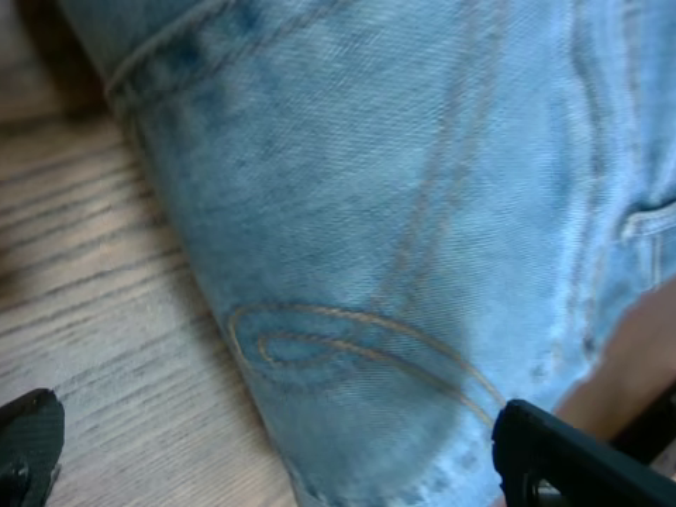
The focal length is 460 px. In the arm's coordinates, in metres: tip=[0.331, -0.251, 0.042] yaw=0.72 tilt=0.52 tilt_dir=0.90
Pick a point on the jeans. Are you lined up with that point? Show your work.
Jeans: pixel (441, 164)
Where the gripper would land: (192, 311)
Error right in the picture ~ 0.046 m
Error up in the picture ~ 0.048 m
Picture right, in the arm's axes = (cos(yaw), sin(yaw)) = (cos(0.72), sin(0.72)) = (0.752, 0.659)
Picture up, in the arm's axes = (-sin(yaw), cos(yaw)) = (-0.659, 0.752)
Move = error right * picture right + error up * picture up = 0.046 * (0.752, 0.659) + 0.048 * (-0.659, 0.752) = (0.003, 0.066) m
New position = tip + move = (0.331, -0.251) + (0.003, 0.066) = (0.334, -0.185) m
Distance to move = sqrt(0.003**2 + 0.066**2) = 0.066 m
Lined up (within 0.02 m)? 0.066 >= 0.02, so no
